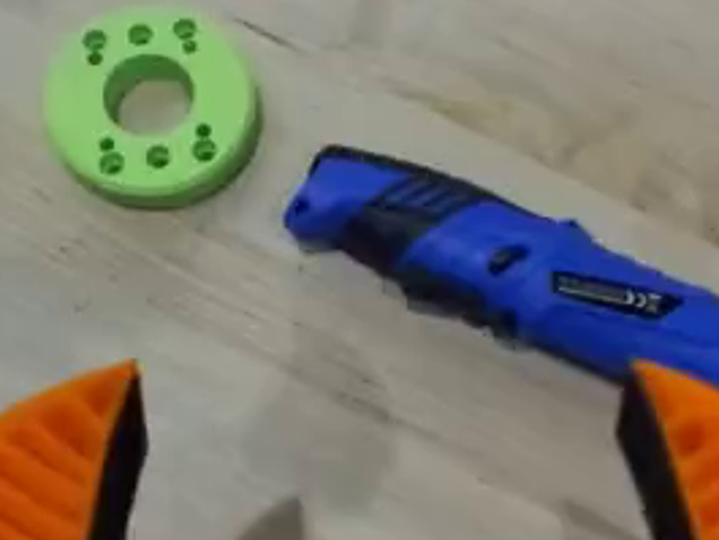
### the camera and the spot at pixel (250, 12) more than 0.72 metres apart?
no

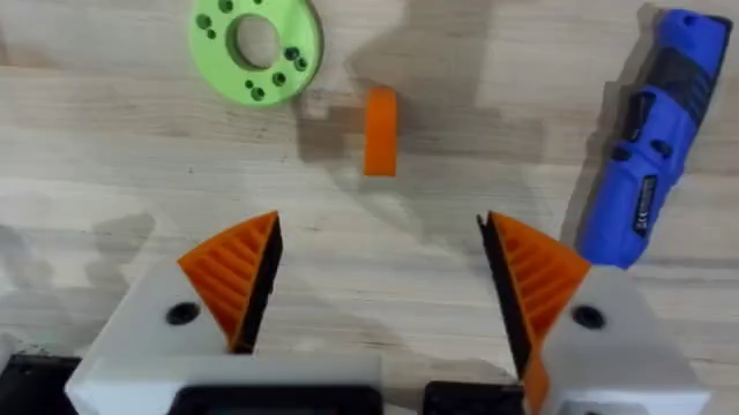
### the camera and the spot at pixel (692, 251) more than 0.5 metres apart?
no

